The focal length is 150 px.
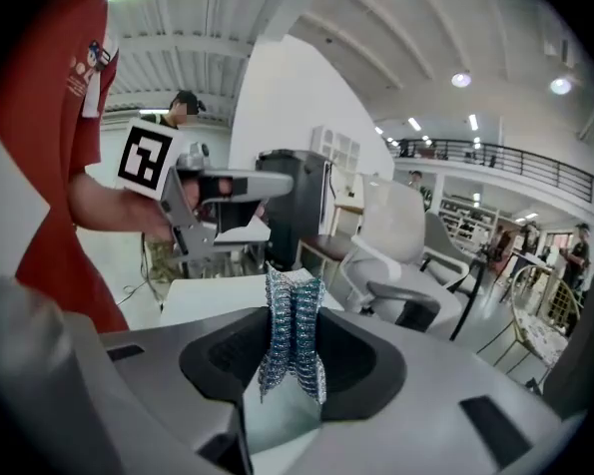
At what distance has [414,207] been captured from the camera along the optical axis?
2.644ft

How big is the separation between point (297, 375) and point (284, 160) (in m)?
1.276

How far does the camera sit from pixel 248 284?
39.4cm

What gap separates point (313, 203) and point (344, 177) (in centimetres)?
193.2

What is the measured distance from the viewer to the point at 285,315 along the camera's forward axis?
91 mm

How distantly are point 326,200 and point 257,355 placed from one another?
4.411 ft

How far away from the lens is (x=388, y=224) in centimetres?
74.9

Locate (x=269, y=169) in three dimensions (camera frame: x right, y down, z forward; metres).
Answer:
(-0.250, -0.612, 1.270)

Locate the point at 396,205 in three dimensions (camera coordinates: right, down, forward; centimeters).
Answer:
(57.0, -18.5, 76.2)

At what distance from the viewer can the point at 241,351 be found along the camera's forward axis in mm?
65

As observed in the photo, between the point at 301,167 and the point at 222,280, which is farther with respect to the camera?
the point at 301,167

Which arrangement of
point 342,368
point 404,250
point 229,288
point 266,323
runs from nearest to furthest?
point 342,368 < point 266,323 < point 229,288 < point 404,250

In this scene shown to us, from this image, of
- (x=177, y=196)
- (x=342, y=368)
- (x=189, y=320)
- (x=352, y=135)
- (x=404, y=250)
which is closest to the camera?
(x=342, y=368)

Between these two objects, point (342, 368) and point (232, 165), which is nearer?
point (342, 368)

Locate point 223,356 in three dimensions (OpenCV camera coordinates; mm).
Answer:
(-34, 54, 54)

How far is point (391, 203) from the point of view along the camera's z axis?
2.465 ft

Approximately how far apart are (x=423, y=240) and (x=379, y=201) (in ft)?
1.585

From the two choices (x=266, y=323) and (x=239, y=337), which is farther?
(x=266, y=323)

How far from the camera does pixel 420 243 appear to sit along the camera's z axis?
0.837 meters

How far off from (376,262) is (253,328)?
2.576ft

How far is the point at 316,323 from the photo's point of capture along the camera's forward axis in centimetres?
9.0

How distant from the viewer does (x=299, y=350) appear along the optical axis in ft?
0.275

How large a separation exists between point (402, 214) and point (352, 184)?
2.459 metres
